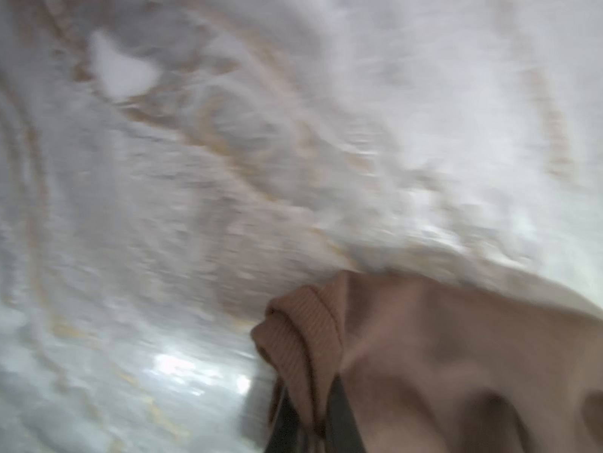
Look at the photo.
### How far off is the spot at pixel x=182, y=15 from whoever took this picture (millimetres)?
98 millimetres

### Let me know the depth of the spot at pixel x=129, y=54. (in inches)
3.8 inches

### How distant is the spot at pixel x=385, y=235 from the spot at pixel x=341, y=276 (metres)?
0.029 metres

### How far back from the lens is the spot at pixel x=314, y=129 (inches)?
4.4 inches

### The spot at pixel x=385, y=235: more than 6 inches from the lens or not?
no

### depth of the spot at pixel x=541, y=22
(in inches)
5.2 inches

